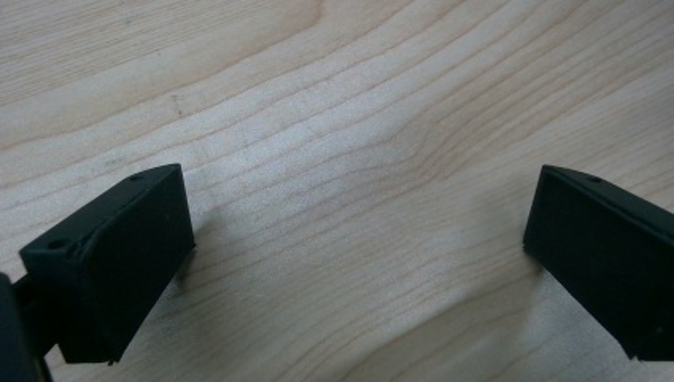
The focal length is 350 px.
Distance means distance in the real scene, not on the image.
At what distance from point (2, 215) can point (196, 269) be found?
6.0 centimetres

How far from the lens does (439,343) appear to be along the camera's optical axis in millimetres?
92

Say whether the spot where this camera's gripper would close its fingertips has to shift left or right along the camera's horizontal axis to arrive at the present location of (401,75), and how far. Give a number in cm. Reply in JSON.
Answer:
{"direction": "right", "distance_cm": 1.7}

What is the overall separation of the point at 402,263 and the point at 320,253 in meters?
0.02

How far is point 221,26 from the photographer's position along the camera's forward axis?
4.93 inches

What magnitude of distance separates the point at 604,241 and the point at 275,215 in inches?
3.09

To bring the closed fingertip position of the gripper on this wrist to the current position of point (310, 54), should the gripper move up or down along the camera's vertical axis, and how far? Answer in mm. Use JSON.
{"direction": "up", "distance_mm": 43}

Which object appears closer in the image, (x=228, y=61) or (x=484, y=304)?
(x=484, y=304)

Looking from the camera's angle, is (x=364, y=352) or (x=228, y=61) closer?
(x=364, y=352)

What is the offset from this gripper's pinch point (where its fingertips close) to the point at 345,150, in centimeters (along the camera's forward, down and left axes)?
(0.1, -0.8, 0.2)

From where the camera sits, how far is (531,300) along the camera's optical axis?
96 mm

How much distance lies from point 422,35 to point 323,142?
0.06 meters

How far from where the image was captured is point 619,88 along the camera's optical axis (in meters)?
0.12

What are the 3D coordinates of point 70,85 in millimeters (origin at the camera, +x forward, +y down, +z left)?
(115, -36, 90)

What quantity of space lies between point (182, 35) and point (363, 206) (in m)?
0.09

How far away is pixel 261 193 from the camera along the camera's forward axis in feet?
0.34

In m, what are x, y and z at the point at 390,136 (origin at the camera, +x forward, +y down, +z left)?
(0.111, -0.018, -0.017)

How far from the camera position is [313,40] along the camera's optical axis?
12.3cm

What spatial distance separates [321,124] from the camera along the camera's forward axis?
112mm

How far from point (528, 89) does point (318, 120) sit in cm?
7.3

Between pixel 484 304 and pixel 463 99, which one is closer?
pixel 484 304

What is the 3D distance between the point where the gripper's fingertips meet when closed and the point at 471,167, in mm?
38

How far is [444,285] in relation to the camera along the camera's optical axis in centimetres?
9.7

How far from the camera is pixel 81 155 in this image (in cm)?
10.6

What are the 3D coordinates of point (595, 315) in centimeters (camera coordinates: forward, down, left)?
(7.1, 2.6, -5.3)
